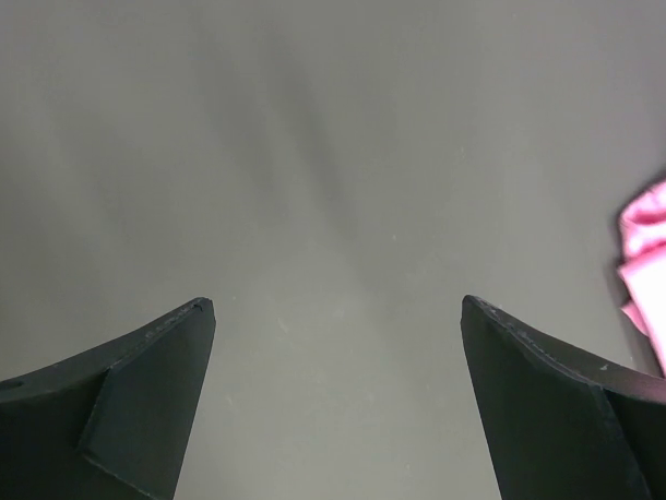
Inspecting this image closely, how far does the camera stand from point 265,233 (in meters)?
0.266

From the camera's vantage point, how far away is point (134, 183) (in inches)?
9.73

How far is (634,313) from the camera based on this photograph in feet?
1.098

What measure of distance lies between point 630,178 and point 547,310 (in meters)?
0.119

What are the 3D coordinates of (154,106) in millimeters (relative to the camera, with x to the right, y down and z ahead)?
(-103, -82, 244)

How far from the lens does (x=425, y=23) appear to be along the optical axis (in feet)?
0.890

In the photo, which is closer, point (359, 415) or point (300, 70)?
point (300, 70)

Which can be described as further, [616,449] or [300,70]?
[300,70]

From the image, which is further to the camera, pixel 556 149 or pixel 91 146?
pixel 556 149

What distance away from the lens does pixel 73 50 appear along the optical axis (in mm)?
232

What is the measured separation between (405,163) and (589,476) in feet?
0.751

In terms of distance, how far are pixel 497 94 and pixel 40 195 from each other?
291 millimetres

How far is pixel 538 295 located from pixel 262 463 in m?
0.232

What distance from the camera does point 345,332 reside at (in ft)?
0.938

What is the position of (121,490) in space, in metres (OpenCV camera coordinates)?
(-0.044, 0.050, 0.087)

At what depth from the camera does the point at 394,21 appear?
267 mm

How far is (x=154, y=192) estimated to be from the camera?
0.250m

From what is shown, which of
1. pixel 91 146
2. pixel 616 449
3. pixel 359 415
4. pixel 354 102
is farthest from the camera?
pixel 359 415

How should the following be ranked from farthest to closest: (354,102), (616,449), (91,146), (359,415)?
1. (359,415)
2. (354,102)
3. (91,146)
4. (616,449)

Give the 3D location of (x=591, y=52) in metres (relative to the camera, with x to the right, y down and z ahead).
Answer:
(0.183, -0.140, 0.300)

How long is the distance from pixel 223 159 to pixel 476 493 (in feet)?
1.018

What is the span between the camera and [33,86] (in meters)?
0.231

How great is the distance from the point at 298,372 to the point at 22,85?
23.1 cm
